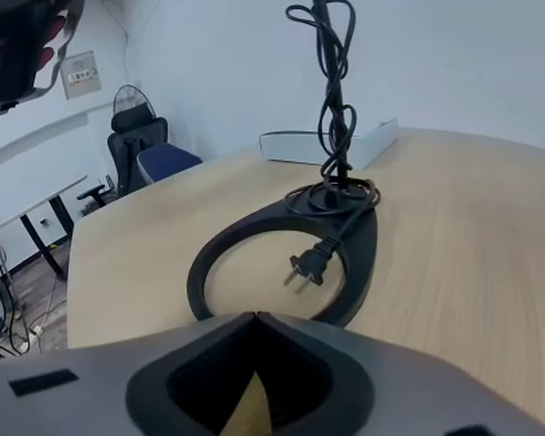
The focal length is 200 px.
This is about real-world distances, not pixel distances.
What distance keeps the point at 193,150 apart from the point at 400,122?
1.723 metres

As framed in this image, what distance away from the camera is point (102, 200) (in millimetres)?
1118

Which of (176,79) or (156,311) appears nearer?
(156,311)

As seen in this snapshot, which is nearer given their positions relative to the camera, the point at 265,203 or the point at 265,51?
the point at 265,203

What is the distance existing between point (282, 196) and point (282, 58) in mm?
929

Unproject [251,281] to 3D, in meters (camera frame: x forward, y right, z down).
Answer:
(0.166, -0.017, 0.053)

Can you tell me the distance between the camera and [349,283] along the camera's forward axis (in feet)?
0.445

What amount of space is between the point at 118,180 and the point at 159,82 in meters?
1.225

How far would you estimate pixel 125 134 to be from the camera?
119.6 centimetres

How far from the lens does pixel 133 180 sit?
1.157 m

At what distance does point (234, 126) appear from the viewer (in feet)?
4.298

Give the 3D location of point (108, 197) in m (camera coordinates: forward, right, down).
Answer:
(2.148, -2.101, -0.253)

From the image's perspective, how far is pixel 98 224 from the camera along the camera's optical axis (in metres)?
0.328

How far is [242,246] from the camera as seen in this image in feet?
0.686

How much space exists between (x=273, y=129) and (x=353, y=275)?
3.664ft

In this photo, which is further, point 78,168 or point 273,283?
point 78,168

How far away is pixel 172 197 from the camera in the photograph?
14.83 inches

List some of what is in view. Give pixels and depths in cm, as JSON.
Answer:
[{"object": "plug", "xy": [309, 267], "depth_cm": 15.3}]
